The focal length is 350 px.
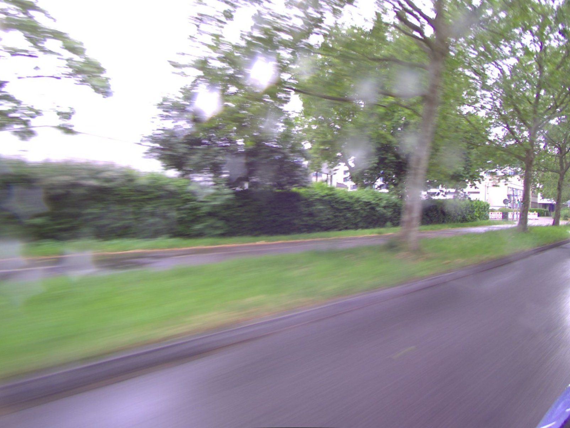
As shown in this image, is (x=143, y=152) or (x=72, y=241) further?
(x=143, y=152)

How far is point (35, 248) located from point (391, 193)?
22849 mm

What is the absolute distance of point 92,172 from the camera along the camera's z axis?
42.8ft

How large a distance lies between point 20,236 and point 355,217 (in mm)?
17366

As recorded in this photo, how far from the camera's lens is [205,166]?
16.8 m

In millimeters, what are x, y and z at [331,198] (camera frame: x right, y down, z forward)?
(2847, -889, 21654)

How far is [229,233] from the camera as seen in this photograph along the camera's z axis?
55.3ft

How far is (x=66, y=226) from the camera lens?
12.2 m

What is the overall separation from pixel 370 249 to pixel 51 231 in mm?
10425

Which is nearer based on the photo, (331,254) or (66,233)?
(331,254)

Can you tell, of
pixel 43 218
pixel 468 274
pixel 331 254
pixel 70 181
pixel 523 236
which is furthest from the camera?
pixel 523 236

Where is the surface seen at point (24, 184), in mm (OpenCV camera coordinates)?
(-8215, -901, 11463)

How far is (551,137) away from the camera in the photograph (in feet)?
88.6

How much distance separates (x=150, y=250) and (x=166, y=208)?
358 cm

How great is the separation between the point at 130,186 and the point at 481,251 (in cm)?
1262

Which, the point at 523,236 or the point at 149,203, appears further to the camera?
the point at 523,236

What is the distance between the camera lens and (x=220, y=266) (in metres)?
7.48

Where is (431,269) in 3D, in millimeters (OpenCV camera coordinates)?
(3294, 1200, 7826)

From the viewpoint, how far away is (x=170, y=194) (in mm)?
14877

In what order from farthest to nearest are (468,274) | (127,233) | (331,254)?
(127,233), (331,254), (468,274)

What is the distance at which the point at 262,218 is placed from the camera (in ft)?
59.3

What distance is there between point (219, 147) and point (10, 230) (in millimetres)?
10895

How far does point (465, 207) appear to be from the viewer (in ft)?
118
